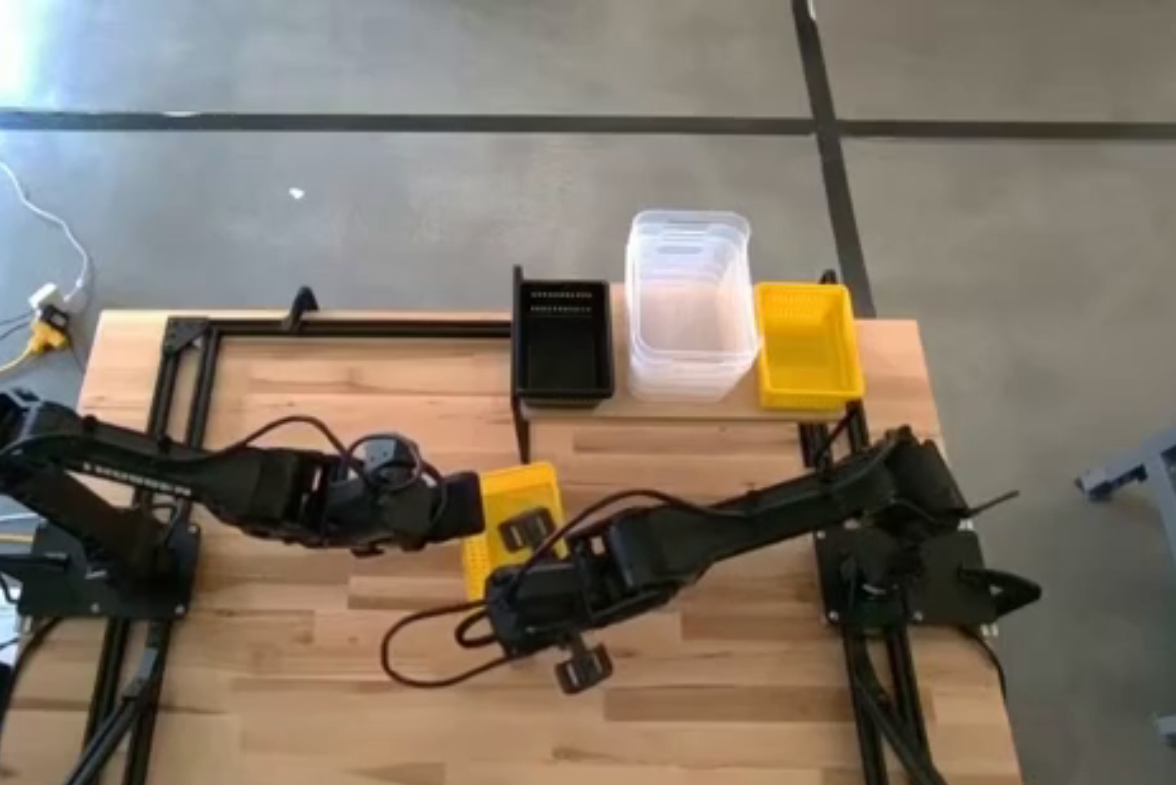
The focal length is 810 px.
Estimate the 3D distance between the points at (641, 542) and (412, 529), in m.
0.263
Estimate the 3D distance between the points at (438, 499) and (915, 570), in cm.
53.1
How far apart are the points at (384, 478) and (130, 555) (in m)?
0.367
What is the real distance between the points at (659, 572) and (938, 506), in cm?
24.4
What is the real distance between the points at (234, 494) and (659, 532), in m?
0.358
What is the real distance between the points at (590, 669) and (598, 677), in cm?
1.1
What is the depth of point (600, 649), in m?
0.794
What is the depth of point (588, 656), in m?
0.787
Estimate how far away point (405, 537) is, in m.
0.815
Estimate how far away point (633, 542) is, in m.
0.641
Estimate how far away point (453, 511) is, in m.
0.778
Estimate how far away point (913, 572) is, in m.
0.886
